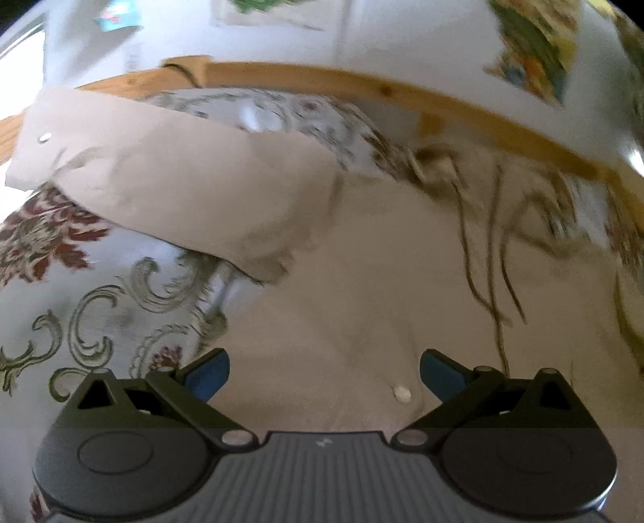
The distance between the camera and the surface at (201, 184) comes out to 32.8 centimeters.
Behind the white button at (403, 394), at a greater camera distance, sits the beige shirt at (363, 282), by 8.8 centimeters.
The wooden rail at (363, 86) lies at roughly 49.8 centimeters from the camera.
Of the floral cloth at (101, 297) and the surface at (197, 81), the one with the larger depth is the surface at (197, 81).
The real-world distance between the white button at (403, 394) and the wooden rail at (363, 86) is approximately 54.4 centimeters.
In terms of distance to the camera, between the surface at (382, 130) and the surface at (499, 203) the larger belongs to the surface at (382, 130).
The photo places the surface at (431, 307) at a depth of 32.9 centimeters.
